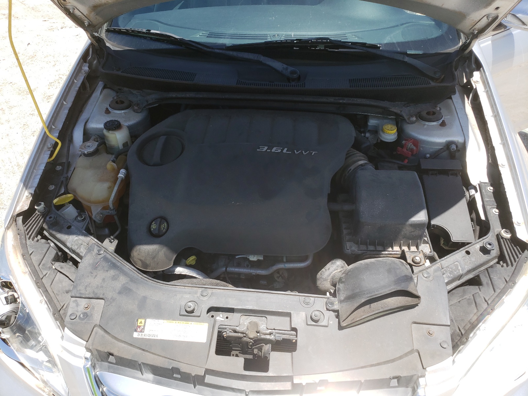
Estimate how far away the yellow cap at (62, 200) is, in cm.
116.5
